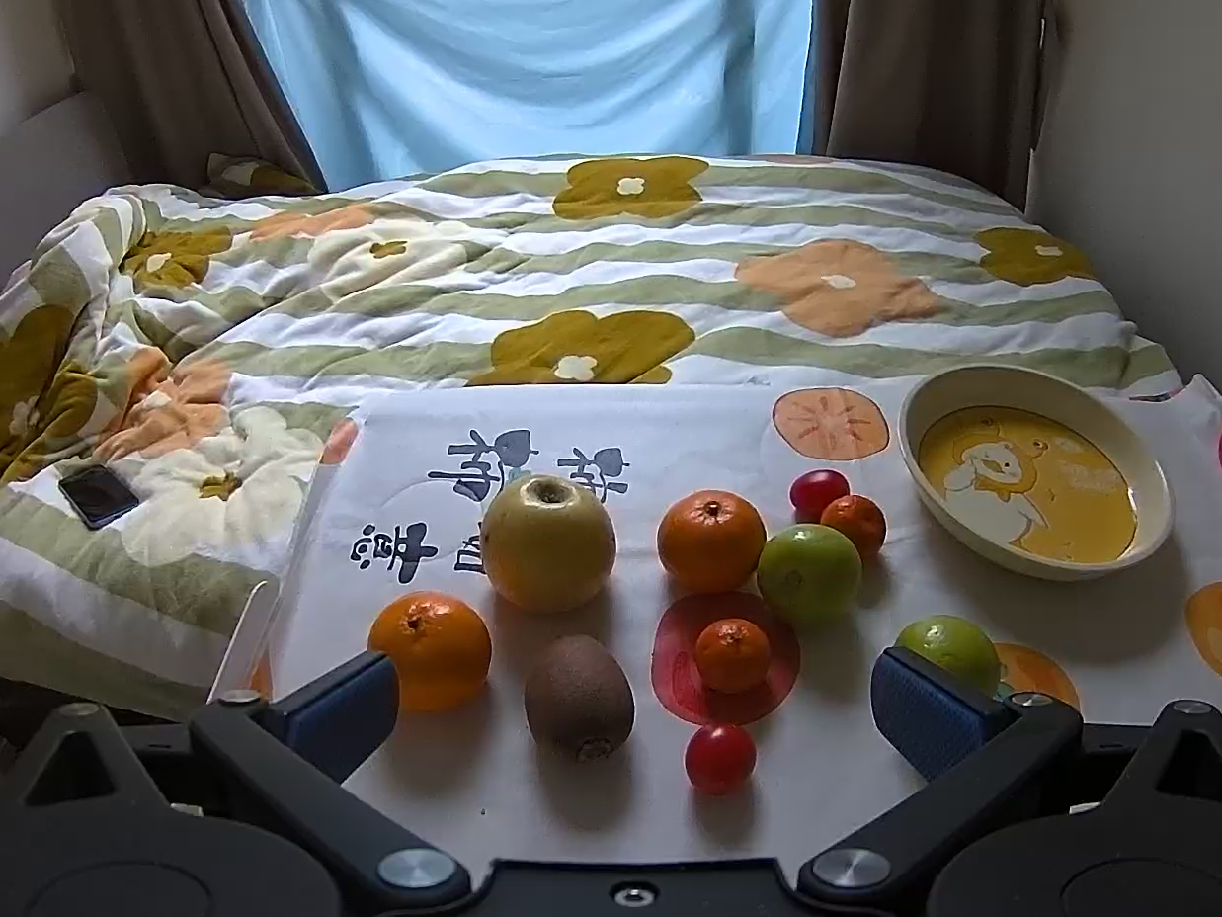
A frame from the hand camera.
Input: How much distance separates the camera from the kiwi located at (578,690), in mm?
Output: 323 mm
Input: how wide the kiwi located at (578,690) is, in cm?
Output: 4.9 cm
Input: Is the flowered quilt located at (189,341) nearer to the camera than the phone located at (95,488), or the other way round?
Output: the phone
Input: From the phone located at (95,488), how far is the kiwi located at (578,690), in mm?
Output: 806 mm
